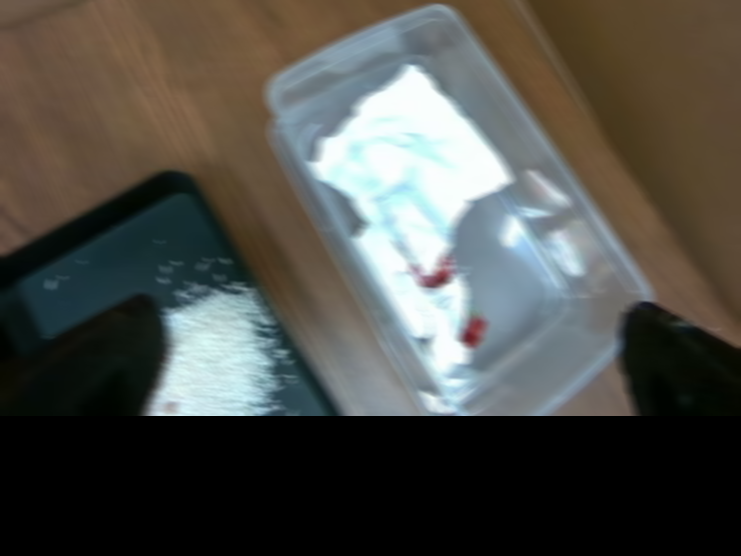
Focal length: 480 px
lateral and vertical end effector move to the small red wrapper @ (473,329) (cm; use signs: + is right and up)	(+6.6, -24.7)
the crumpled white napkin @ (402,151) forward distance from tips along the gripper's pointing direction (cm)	33.4
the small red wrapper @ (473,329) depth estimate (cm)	41.3
